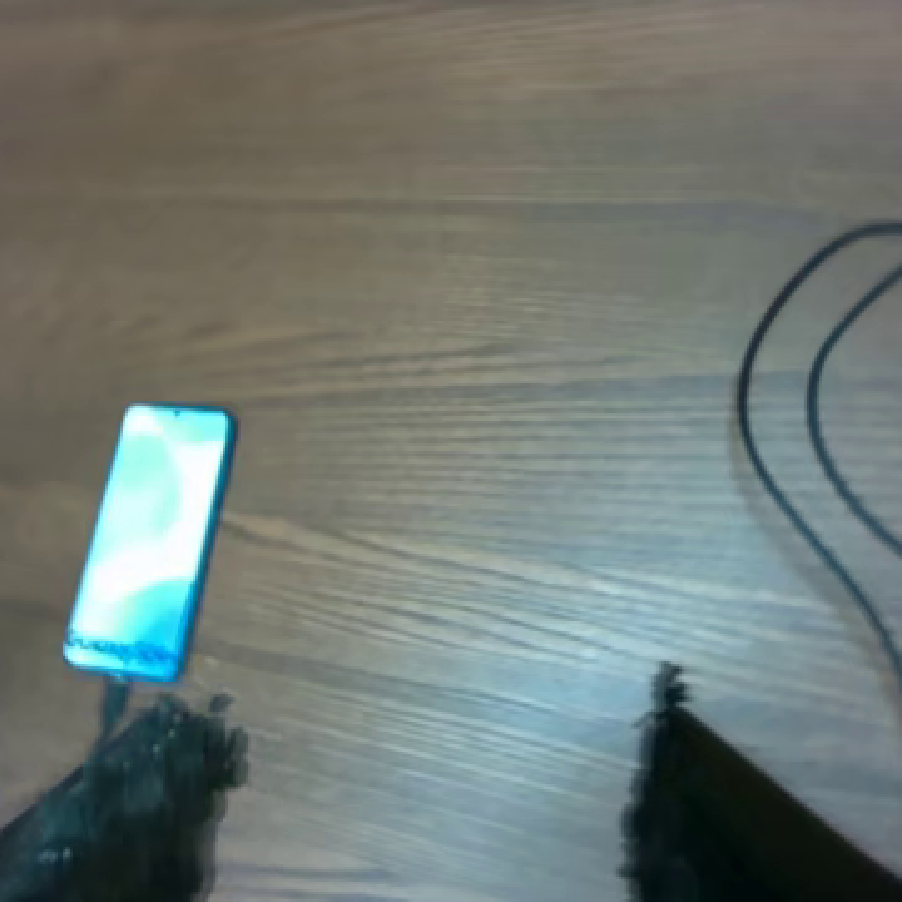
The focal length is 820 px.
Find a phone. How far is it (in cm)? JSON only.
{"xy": [134, 615], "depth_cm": 46.3}
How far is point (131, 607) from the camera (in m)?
0.464
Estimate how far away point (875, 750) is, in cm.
36.9
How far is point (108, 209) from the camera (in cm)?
56.9
